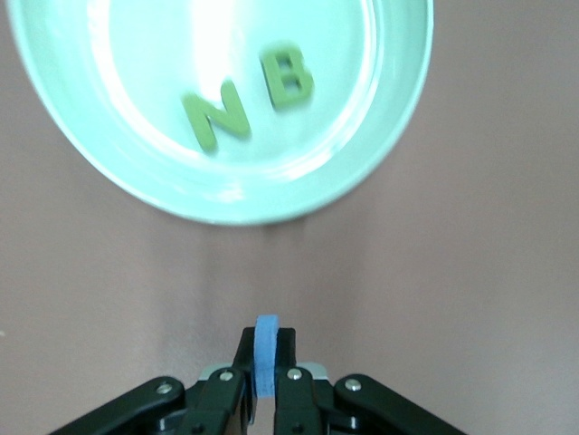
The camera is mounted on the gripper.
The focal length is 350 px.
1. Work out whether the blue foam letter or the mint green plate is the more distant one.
The mint green plate
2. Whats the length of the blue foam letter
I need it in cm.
Approx. 3.4 centimetres
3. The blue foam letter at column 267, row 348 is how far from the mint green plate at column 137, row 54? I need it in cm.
Approx. 16.2 centimetres
